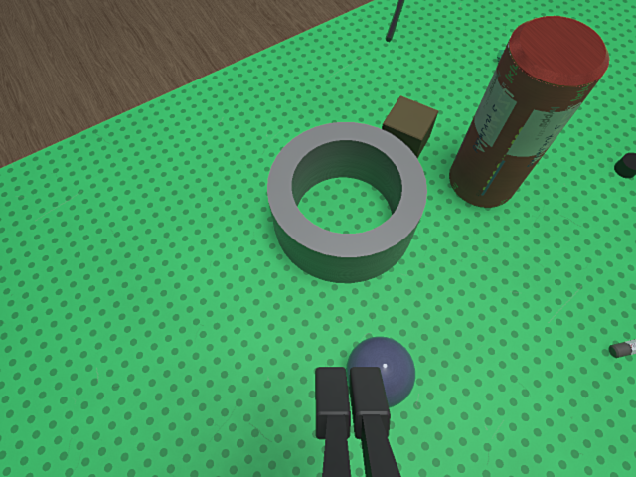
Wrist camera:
Please report the distance between the lens and the ball at 390,365. Use centimeters.
Answer:
24.9 cm.
What distance separates the cap at 626,166 from the camera, in centimeters?
Answer:
34.5 cm.
Which object, the can at 527,106 or the cube at 410,123, has more distance to the camera?
Answer:
The cube.
Is point 260,65 more than 17 cm from where the picture was taken? Reply YES or NO.
Answer:
YES.
Could you estimate how much farther point 183,20 is from the camera than point 168,265, in centimeters?
Answer:
116.9 cm.
Between point 188,397 and point 11,39, what's closest to the camera?
Answer:
Point 188,397.
How far does point 214,252 lie from the point of view of this shot, in centimeters?
Answer:
32.8 cm.
For this image, determine the depth of point 141,74. Use centimeters.
Answer:
138.4 cm.
